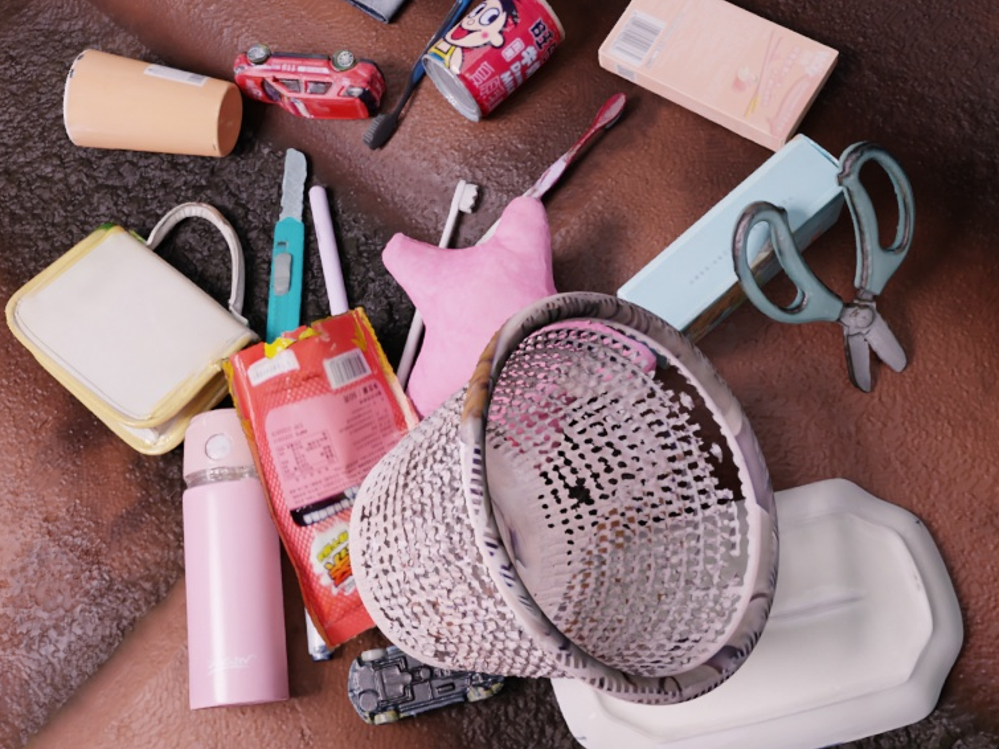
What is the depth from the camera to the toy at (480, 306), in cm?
84.4
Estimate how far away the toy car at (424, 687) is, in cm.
80.5
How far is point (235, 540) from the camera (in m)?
0.803
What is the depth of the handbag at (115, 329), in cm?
91.7
